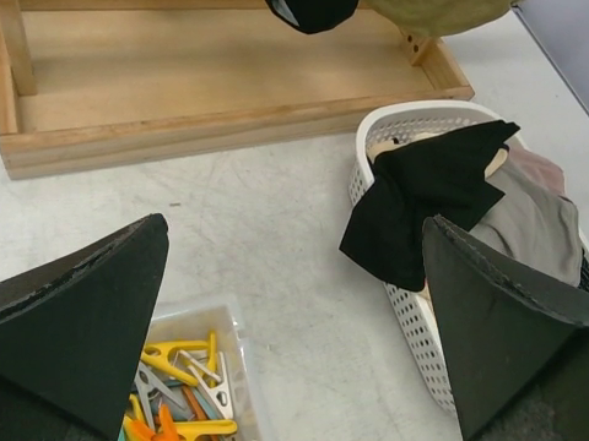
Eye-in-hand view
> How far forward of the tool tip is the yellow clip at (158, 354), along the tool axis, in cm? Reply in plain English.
4.7cm forward.
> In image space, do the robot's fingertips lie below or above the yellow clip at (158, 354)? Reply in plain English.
The robot's fingertips appear above the yellow clip at (158, 354) in the 2D image.
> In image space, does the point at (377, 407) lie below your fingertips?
Yes.
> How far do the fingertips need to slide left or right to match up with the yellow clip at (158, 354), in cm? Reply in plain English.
12.0cm to the left to line up with the yellow clip at (158, 354).
